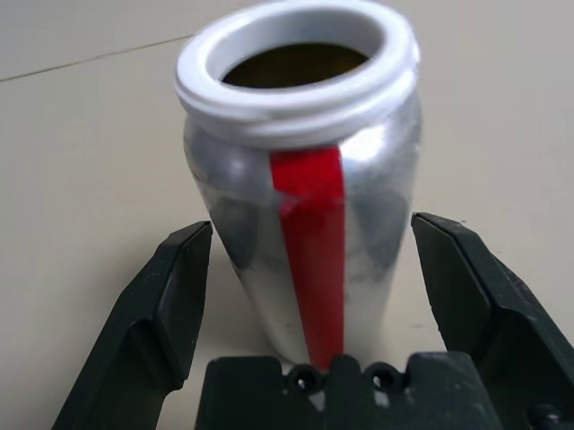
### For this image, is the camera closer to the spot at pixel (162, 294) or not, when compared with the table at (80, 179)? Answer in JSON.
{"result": true}

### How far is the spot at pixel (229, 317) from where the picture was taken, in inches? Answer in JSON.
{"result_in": 6.3}

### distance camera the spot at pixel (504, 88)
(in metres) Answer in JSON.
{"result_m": 0.251}

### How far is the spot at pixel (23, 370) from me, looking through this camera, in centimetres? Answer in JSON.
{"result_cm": 15.4}

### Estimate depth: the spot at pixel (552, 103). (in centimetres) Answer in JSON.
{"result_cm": 23.3}

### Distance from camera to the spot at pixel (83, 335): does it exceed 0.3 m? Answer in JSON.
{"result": false}

